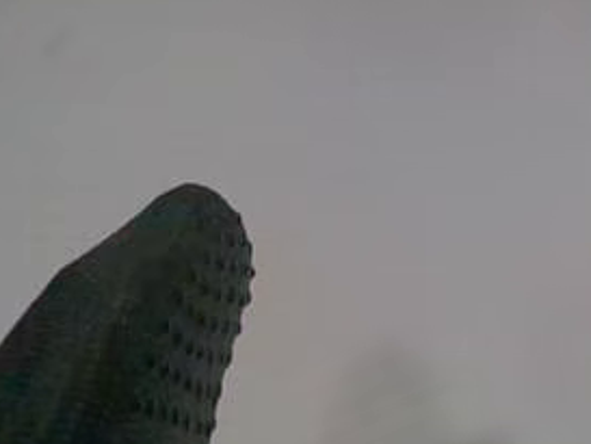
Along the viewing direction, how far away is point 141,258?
About 8.1 cm.
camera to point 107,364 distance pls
About 7.0 cm.
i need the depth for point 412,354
About 18.2 cm.
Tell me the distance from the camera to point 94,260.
About 8.4 cm.
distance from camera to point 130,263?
About 8.1 cm.
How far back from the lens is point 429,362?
About 17.9 cm.
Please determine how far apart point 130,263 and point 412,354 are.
About 11.1 cm.
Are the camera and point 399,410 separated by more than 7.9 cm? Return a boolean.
True
